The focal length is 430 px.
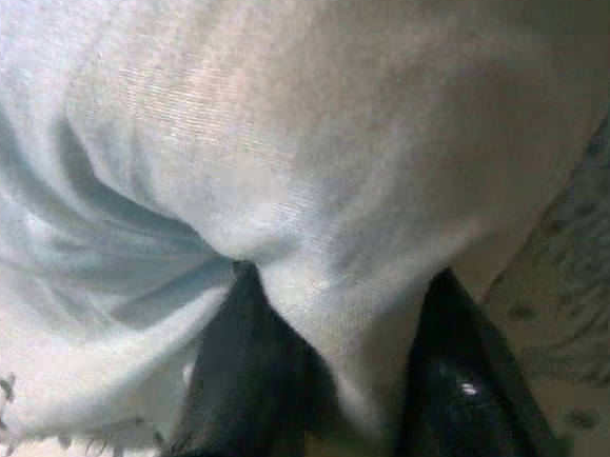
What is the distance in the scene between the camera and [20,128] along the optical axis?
0.07m

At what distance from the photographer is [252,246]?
0.06 m

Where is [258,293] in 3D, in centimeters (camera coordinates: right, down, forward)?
(-0.7, 0.9, 6.2)

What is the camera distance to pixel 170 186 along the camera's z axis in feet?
0.20

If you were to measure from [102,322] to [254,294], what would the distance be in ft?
0.25

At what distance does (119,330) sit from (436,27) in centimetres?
10.7

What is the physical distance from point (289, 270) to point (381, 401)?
0.02 metres

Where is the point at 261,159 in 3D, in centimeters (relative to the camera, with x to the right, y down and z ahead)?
(-0.6, -0.9, 5.5)

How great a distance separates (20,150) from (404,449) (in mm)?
81

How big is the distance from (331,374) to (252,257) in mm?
21

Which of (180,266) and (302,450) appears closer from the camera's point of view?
(302,450)

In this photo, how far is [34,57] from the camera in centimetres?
6.6

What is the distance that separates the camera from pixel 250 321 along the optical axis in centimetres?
6.0

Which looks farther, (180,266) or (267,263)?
(180,266)

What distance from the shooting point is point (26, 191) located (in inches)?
3.22

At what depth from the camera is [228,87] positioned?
0.180ft

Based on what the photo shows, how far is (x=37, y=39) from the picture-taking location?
66 millimetres

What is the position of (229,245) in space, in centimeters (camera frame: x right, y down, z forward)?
(-1.1, 0.3, 6.4)

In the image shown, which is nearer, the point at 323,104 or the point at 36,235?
the point at 323,104

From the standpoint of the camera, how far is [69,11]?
2.44 inches
